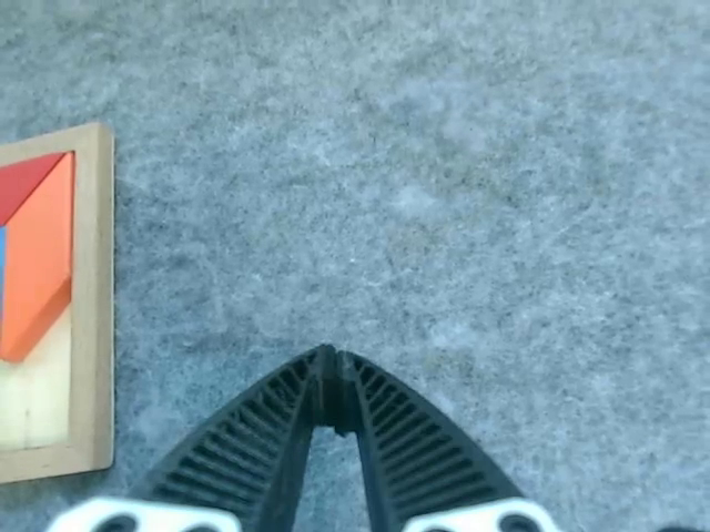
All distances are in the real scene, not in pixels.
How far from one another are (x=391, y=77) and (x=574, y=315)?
0.324 ft

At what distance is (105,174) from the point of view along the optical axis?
0.586 feet

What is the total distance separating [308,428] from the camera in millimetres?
112

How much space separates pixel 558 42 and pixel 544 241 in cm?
6.9

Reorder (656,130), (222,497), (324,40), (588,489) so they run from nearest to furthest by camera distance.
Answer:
(222,497) → (588,489) → (656,130) → (324,40)

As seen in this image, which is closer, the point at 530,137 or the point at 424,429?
the point at 424,429

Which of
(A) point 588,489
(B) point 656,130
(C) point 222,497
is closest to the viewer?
(C) point 222,497

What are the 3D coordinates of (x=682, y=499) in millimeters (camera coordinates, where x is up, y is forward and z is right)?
(-58, 124, 78)

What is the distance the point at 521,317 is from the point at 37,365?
0.509 ft

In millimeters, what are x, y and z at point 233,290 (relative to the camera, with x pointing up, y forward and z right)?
(-8, 161, -43)

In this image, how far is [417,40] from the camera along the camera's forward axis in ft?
0.574

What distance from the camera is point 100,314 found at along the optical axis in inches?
6.35

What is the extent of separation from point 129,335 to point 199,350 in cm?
2.6

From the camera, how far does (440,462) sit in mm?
90

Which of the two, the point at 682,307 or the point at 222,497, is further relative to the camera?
the point at 682,307

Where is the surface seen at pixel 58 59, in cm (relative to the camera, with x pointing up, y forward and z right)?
(8.5, 20.5, -12.7)

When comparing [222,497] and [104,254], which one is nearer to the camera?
[222,497]

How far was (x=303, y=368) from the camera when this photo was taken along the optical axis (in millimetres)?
121

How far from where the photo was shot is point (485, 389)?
0.139 m

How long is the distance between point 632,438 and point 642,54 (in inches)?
4.57

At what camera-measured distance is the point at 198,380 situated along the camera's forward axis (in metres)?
0.155

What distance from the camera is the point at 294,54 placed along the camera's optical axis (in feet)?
0.602

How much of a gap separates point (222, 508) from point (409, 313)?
0.265 ft
